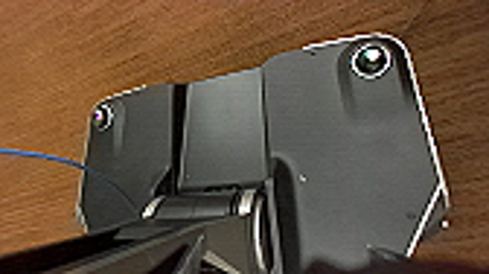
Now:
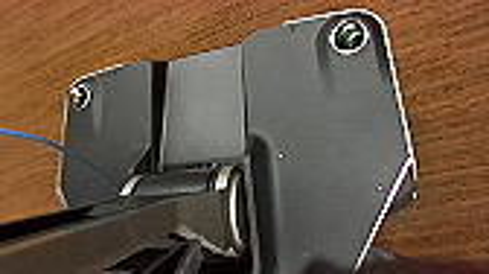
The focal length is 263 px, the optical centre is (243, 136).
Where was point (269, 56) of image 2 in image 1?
[290, 80]
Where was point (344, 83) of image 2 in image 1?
[368, 106]
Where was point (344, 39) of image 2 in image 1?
[367, 63]
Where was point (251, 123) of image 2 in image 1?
[272, 147]
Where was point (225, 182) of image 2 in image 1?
[248, 206]
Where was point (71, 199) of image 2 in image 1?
[91, 220]
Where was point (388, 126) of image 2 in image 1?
[415, 151]
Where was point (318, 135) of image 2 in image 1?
[342, 159]
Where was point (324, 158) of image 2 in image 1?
[349, 183]
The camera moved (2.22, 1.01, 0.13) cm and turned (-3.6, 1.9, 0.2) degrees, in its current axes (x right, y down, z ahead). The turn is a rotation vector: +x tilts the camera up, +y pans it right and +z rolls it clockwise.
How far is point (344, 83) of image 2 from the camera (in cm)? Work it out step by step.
Same point in image 1: (368, 106)
Lens distortion: small
Without the rotation = (368, 106) rotated by (3.6, -1.9, -0.2) degrees = (358, 89)
Shift in x = 358 - 344 = 14 px
Pixels from centre = 358 - 243 = 115 px
Depth = (focal length × move right - pixels from centre × move ahead) / shift = (263 × 2.22 - 115 × 0.13) / 14 = (583.86 - 14.95) / 14 = 568.91 / 14 = 40.6 cm
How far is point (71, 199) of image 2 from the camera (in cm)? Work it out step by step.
Same point in image 1: (91, 220)
Lens distortion: small
Without the rotation = (91, 220) rotated by (3.6, -1.9, -0.2) degrees = (82, 204)
Shift in x = 82 - 71 = 11 px
Pixels from centre = 82 - 243 = -161 px
Depth = (focal length × move right - pixels from centre × move ahead) / shift = (263 × 2.22 - (-161) × 0.13) / 11 = (583.86 - (-20.93)) / 11 = 604.79 / 11 = 55.0 cm
